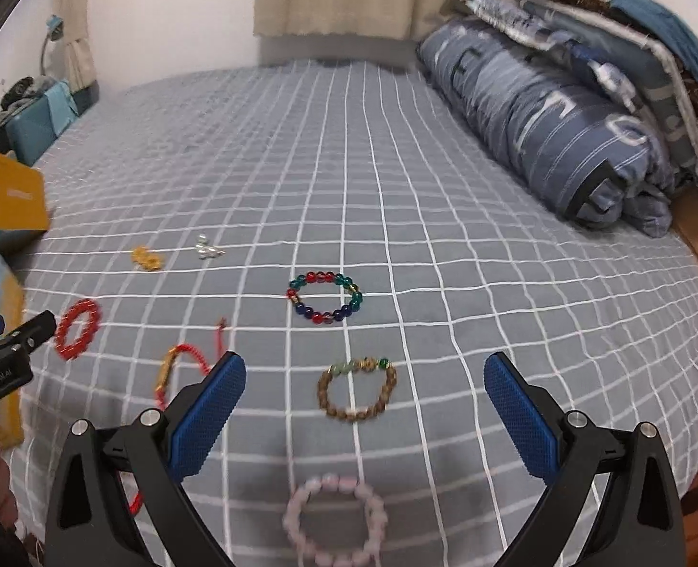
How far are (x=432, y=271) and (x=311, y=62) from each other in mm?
963

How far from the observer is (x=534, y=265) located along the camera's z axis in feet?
1.00

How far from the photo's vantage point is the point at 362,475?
17.7 centimetres

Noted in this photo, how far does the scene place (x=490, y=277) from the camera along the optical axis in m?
0.29

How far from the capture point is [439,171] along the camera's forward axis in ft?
1.55

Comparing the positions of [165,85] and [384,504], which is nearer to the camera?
[384,504]

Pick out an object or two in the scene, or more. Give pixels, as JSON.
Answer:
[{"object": "brown bead bracelet", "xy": [357, 389]}, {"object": "pink bead bracelet", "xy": [336, 523]}, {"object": "multicolour bead bracelet", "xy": [324, 298]}]

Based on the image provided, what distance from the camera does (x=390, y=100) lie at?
2.323ft

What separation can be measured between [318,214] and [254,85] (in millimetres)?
712

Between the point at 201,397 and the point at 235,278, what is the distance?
0.22 m

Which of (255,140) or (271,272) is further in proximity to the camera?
(255,140)

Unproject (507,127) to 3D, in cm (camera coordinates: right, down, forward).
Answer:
(30.0, -29.9, 44.9)

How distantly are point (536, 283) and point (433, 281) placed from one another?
0.13m

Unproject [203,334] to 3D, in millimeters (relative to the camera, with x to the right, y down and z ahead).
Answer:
(-129, 46, 238)

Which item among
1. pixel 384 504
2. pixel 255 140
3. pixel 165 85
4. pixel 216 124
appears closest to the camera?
pixel 384 504

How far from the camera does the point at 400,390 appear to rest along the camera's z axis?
0.22 metres

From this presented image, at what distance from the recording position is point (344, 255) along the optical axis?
313 mm

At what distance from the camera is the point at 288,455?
0.602ft
